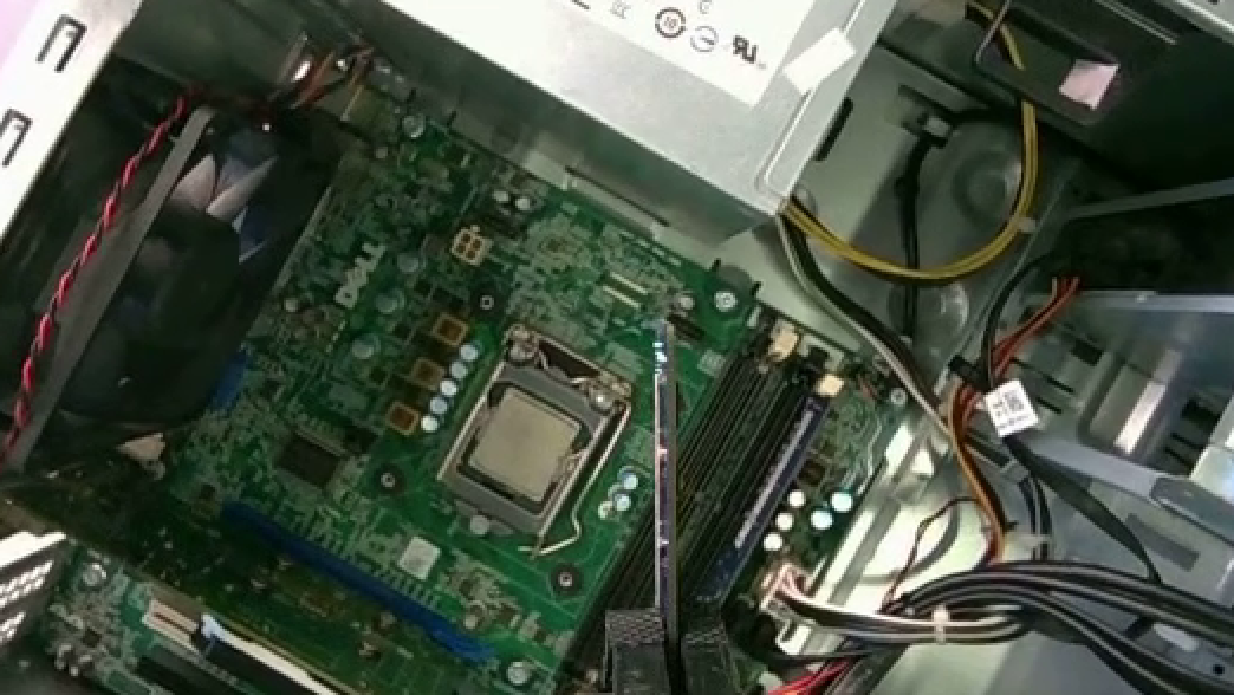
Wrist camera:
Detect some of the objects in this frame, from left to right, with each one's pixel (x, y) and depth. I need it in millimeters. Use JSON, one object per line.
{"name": "silver CPU processor", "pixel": [547, 417], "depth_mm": 339}
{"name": "black cable bundle", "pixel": [795, 239], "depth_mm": 334}
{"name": "yellow cable", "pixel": [1024, 202], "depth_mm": 299}

